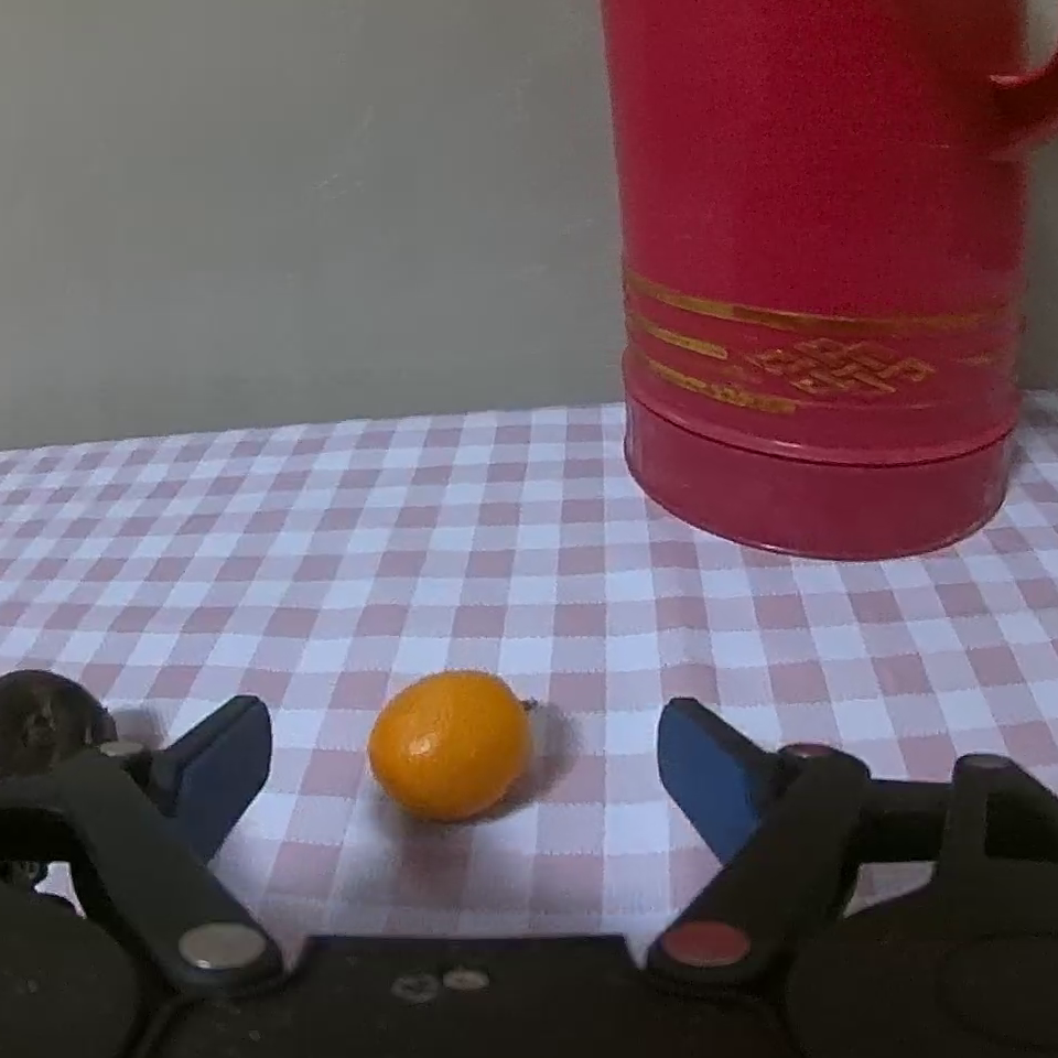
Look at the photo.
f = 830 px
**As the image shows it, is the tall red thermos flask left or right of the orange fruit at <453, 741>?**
right

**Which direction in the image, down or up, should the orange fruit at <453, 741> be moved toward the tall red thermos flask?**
up

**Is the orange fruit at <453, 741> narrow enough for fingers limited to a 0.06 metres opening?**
yes

